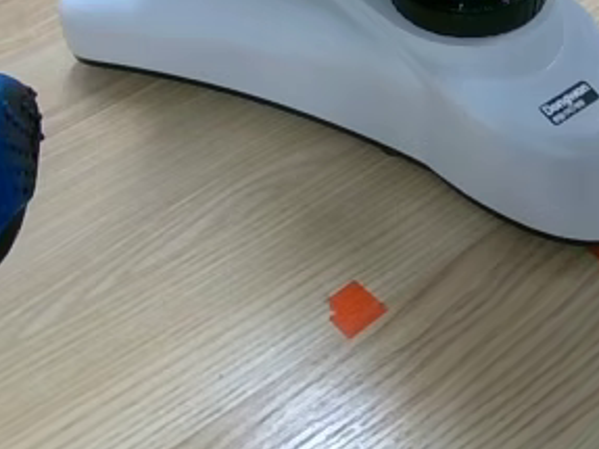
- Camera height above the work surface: 11.0 in.
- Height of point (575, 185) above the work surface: 1.4 in.
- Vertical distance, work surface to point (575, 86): 2.3 in.
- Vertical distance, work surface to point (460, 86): 2.4 in.
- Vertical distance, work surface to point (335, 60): 2.1 in.
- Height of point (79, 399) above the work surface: 0.0 in.
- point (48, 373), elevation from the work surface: 0.0 in.
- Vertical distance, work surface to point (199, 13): 2.0 in.
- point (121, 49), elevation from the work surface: 1.0 in.
